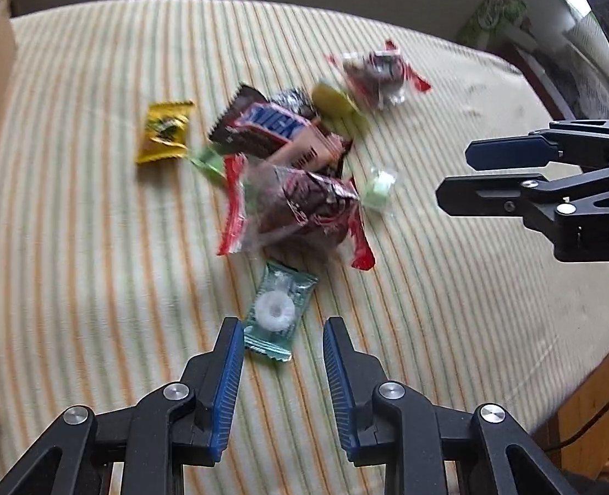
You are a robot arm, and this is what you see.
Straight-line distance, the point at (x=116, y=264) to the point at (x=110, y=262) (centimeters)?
0.3 centimeters
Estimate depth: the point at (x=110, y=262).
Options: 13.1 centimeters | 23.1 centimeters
13.1 centimeters
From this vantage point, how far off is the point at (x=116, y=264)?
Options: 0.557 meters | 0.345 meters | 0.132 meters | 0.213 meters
0.132 meters
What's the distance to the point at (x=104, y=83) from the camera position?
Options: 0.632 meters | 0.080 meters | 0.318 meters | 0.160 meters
0.160 meters
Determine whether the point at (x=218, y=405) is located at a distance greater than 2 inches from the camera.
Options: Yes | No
Yes
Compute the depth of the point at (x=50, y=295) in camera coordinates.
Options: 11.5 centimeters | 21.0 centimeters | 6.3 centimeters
11.5 centimeters
